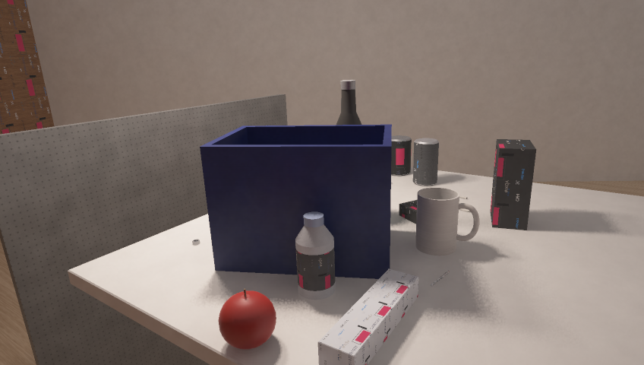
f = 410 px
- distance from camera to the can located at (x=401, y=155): 121.1 centimeters
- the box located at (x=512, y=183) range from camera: 81.5 centimeters
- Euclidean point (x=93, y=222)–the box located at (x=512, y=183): 97.8 centimeters
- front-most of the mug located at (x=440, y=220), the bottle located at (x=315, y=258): the bottle
